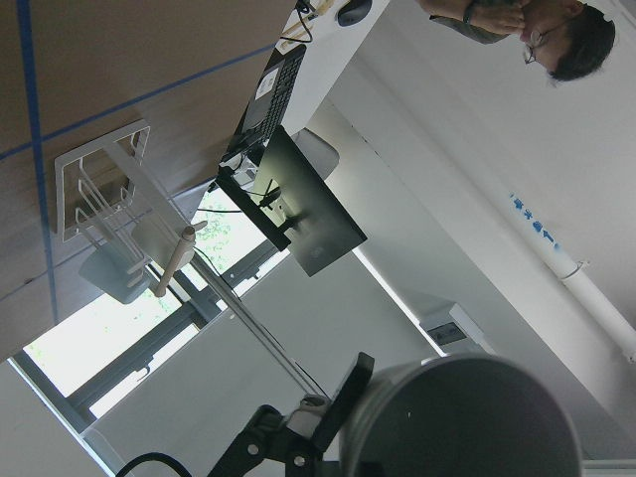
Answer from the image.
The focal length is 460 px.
Does the point at (448, 284) lie farther from the camera than the point at (118, 181)? Answer yes or no. yes
Need the closer of the point at (507, 275) and the point at (200, 62) to the camera. the point at (200, 62)
Tell me the distance from the viewpoint to the point at (490, 274). 2.37 metres
